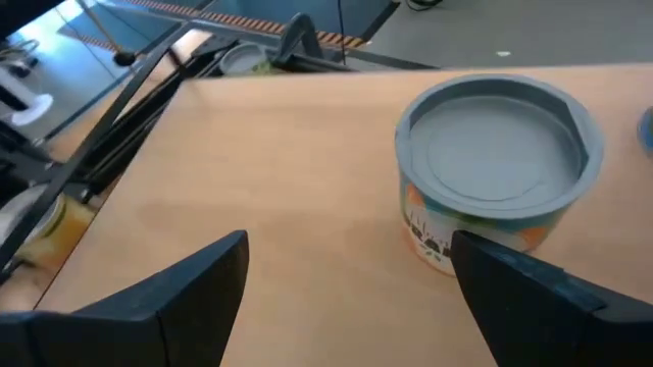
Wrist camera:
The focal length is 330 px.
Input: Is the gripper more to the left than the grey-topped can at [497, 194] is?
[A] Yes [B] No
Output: A
